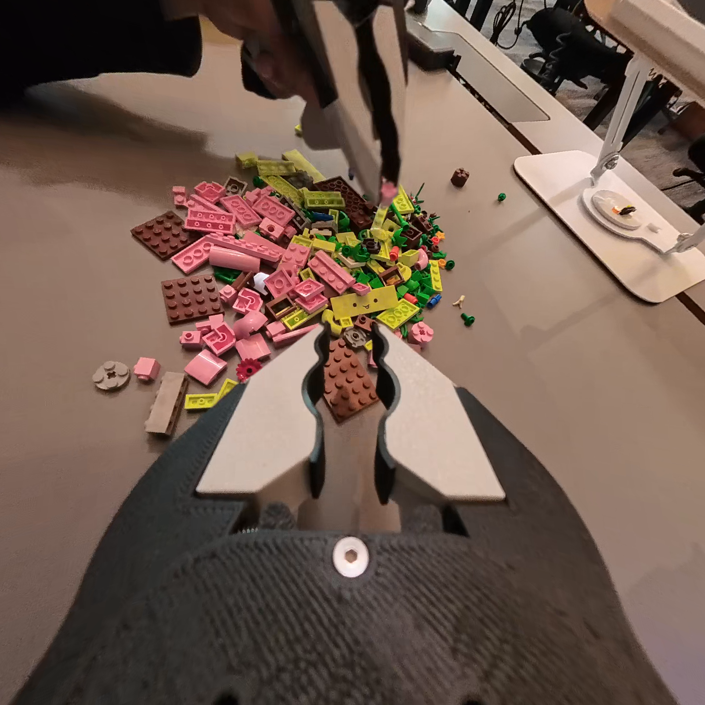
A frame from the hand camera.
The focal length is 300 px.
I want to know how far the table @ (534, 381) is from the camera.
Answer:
22.2 cm
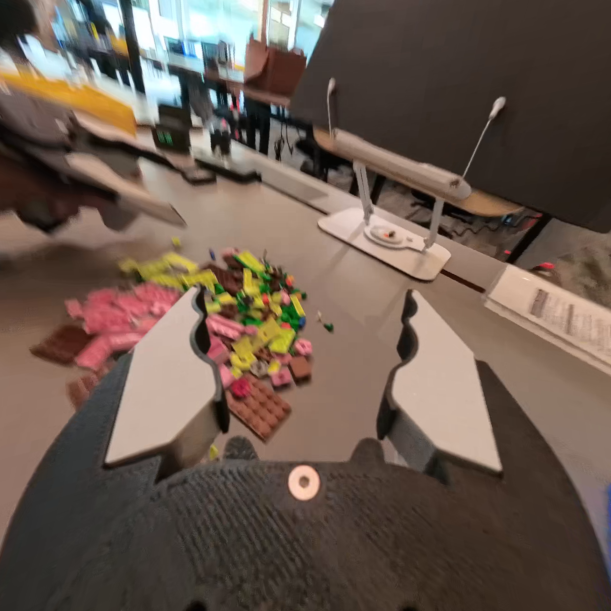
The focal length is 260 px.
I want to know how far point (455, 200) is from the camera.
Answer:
30.7 cm
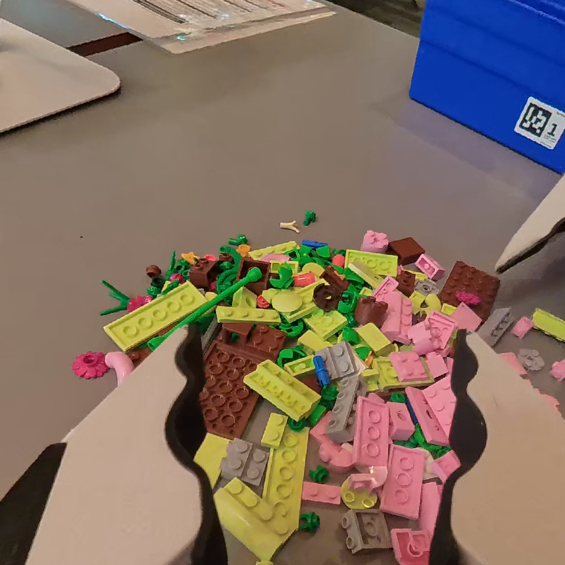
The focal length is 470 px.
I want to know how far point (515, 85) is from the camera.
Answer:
43.8 cm
